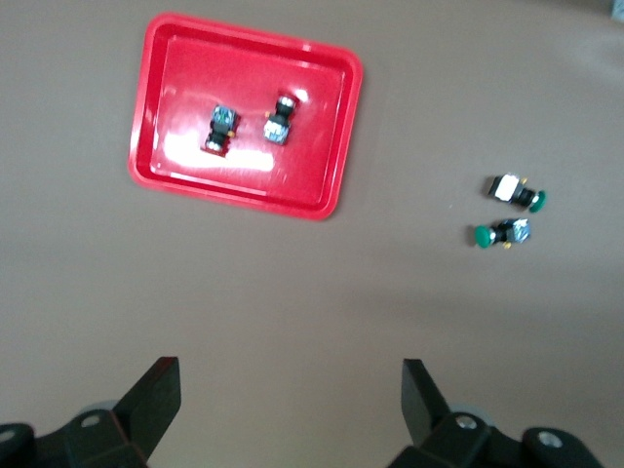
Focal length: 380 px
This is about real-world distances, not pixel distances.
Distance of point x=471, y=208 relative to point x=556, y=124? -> Best guess: 19.1 centimeters.
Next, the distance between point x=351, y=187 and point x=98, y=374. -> approx 55.0 centimeters
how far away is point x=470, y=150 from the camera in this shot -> About 61.6 centimeters from the camera.
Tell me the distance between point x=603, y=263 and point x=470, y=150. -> My estimate is 30.4 centimeters.
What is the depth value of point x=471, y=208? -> Roughly 62.8 centimeters from the viewpoint.
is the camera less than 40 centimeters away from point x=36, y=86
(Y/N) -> N
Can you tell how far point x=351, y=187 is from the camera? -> Estimated at 62.3 centimeters.
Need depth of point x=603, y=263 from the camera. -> Looks like 64.0 centimeters.
